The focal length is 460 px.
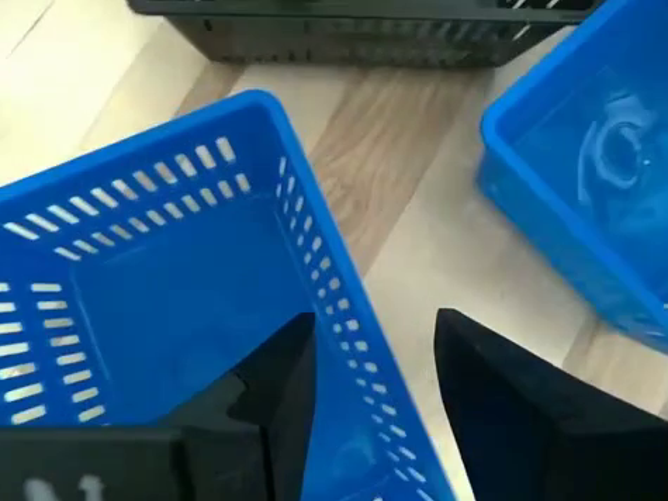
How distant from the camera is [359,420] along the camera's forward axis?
0.561ft

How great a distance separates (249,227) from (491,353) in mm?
123

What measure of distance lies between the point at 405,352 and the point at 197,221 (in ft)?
0.32

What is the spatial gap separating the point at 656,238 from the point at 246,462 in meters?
0.20

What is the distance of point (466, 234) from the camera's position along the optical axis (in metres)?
0.18

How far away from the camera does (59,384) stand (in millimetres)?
154

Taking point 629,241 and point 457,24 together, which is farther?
point 629,241

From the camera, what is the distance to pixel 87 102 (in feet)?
0.62

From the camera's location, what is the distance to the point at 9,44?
0.19 meters

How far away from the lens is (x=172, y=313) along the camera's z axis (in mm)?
176

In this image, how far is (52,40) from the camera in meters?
0.20

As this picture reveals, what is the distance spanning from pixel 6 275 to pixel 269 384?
0.403 feet

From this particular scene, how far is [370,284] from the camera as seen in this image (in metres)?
0.18

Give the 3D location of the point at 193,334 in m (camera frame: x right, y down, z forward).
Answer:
(-0.054, 0.032, 0.175)

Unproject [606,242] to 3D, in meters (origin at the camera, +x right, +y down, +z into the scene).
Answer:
(0.112, -0.003, 0.186)

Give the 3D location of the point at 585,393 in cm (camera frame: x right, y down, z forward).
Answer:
(3.7, 2.1, 6.6)

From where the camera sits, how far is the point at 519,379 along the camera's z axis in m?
0.07

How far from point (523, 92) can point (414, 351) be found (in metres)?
0.10

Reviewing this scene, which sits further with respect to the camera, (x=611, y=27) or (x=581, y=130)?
(x=581, y=130)

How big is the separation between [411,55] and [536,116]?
5.5cm

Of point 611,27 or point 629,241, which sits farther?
point 629,241
